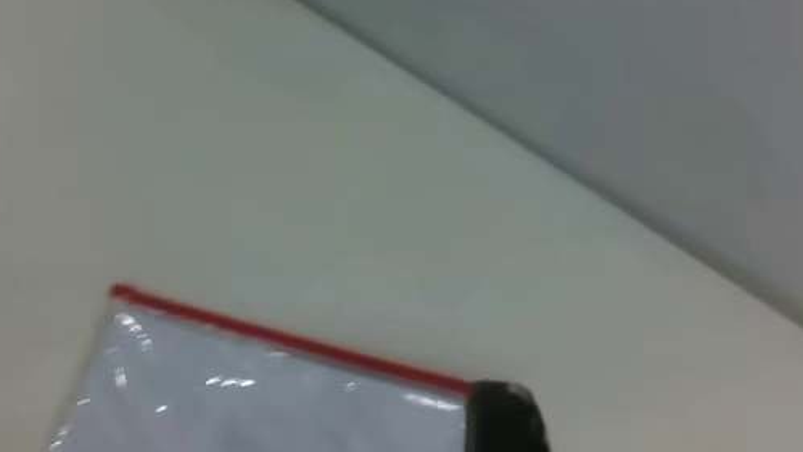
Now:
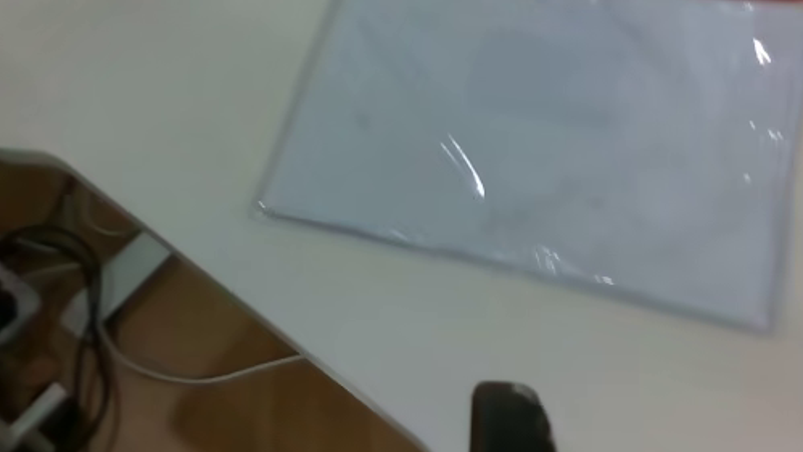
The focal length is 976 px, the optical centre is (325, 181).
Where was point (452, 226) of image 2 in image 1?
out of view
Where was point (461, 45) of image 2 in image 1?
[201, 414]
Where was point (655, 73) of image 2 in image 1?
out of view
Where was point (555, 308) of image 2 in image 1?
out of view
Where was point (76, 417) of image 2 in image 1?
out of view
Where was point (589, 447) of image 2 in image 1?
out of view
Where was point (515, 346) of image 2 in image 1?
out of view
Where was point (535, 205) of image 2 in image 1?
out of view
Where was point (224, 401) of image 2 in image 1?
out of view
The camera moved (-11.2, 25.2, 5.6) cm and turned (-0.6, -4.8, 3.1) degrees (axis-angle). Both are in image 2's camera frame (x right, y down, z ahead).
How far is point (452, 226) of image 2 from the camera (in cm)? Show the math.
Same point in image 1: out of view, so can't triangulate
Estimated depth ≈ 58.9 cm
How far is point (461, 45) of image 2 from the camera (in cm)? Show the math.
Same point in image 1: (201, 414)
Lens distortion: small
Corrected for the turn = (201, 414) rotated by (0.6, 4.8, -3.1) degrees = (296, 406)
Disparity in y = 406 − 45 = 361 px
Pixels from centre = 406 − 181 = 225 px
Depth = (focal length × move down − pixels from centre × move ahead) ÷ disparity = (976 × 25.2 − 225 × 5.6) ÷ 361 = (24595.2 − 1260) ÷ 361 = 23335.2 ÷ 361 = 64.6 cm
